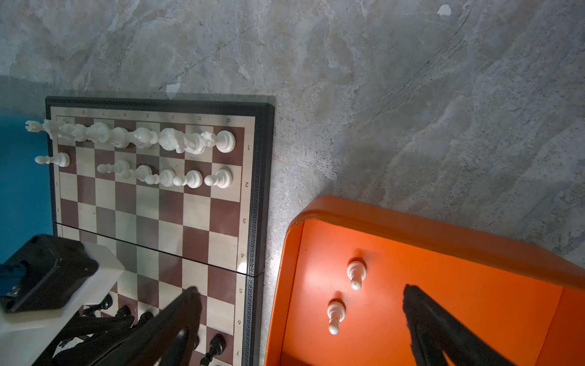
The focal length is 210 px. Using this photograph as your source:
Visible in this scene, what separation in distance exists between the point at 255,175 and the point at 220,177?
0.030 m

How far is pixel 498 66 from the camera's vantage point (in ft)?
0.457

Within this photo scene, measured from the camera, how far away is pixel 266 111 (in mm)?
174

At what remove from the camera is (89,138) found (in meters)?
0.215

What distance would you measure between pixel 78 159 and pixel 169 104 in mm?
143

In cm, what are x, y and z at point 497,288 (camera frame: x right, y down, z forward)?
(14.2, 7.3, 14.8)

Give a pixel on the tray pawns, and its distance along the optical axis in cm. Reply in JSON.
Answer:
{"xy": [356, 273], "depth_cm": 16.3}

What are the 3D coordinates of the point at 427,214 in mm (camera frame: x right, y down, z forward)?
(98, 25, 159)

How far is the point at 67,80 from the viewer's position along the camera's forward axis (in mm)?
254

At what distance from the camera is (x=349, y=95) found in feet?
0.547

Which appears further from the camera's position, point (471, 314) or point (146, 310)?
point (146, 310)

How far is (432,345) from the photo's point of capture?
76 millimetres

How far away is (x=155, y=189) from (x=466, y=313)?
0.959ft

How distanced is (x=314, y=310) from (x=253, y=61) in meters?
0.219

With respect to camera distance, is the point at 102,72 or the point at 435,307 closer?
the point at 435,307

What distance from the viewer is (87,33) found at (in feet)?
0.780

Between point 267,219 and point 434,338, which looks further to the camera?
point 267,219

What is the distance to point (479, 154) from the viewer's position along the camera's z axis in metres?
0.147
